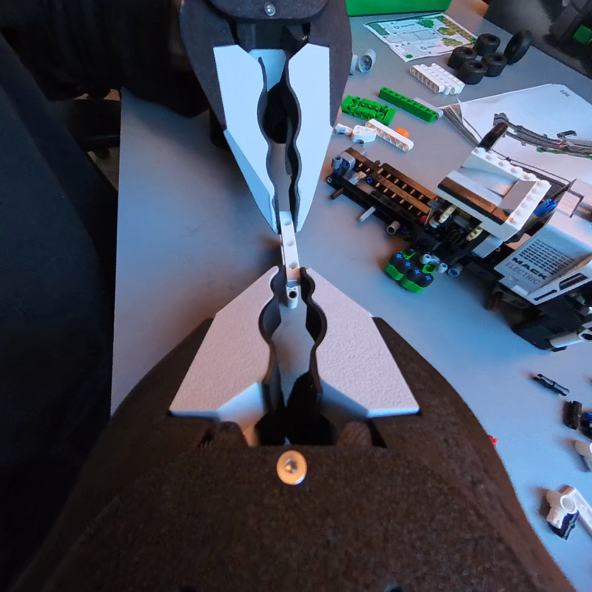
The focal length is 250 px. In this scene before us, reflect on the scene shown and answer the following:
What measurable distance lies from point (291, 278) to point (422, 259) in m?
0.101

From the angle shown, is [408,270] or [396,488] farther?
[408,270]

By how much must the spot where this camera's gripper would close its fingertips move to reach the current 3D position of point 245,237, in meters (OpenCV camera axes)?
(-0.040, -0.032, 0.047)

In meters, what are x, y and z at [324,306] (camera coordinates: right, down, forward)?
(0.012, 0.004, 0.101)

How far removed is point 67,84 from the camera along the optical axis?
0.933 ft

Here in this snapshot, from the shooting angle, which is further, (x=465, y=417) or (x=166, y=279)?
(x=166, y=279)

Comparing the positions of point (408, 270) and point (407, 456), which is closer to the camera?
point (407, 456)

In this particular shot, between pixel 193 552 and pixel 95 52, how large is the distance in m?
0.383

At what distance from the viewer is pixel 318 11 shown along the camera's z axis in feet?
0.442

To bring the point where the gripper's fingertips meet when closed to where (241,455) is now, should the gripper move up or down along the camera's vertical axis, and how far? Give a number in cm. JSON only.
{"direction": "down", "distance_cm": 4.8}

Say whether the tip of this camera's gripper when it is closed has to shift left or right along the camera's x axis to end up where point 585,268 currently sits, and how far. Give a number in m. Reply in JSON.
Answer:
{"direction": "right", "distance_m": 0.143}

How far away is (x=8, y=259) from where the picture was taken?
5.57 inches

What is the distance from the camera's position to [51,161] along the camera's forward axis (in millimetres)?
191

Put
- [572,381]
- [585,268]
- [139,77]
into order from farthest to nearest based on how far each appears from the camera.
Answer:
[139,77]
[572,381]
[585,268]

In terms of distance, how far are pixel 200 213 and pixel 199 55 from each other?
0.327 feet

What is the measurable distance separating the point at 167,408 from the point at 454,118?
1.198ft

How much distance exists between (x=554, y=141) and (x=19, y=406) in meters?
0.502

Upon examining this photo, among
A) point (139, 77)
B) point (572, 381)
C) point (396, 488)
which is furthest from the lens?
point (139, 77)

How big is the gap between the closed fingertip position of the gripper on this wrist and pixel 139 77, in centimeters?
26.6

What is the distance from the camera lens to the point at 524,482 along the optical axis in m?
0.135

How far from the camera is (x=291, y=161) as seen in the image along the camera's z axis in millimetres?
157

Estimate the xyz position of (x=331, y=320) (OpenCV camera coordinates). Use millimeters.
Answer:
(14, 9, 94)

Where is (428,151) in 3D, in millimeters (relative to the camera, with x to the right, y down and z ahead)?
(134, -146, 252)

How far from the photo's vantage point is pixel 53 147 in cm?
19.3

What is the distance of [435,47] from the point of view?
34.7 cm

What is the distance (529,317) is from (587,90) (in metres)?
0.373

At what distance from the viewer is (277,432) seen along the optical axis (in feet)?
0.463
